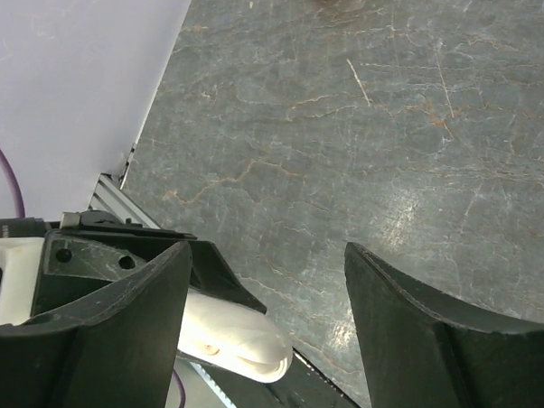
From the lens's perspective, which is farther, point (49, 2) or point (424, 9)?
point (49, 2)

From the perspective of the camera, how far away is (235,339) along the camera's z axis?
158mm

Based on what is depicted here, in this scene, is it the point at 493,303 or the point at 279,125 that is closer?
the point at 493,303

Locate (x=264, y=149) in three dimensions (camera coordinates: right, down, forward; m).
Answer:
(-0.010, -0.074, 0.476)

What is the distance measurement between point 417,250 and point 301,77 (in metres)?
0.257

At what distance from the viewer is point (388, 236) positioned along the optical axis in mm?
369

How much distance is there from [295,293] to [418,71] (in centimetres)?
28.4

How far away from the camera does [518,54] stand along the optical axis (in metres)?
0.317

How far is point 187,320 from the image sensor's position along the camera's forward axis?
0.165 meters

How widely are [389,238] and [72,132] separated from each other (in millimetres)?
580

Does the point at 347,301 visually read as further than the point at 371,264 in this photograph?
Yes

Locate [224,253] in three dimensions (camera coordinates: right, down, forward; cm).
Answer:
(-6.7, 6.9, 49.9)

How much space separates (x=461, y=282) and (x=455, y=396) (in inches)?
11.77

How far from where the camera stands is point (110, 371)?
0.246 feet

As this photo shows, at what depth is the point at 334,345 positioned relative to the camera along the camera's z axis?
390 millimetres

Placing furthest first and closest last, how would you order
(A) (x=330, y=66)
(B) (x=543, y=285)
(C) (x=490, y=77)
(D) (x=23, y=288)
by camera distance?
(A) (x=330, y=66), (C) (x=490, y=77), (B) (x=543, y=285), (D) (x=23, y=288)

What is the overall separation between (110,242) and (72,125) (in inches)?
20.71

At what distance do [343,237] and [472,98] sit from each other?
0.619 ft

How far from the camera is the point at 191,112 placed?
22.52 inches

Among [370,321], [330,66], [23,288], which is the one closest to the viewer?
[370,321]

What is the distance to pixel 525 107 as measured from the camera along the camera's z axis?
1.015ft

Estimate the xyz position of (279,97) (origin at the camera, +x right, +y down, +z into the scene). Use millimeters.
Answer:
(10, -142, 470)

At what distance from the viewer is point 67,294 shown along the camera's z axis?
19.9 cm
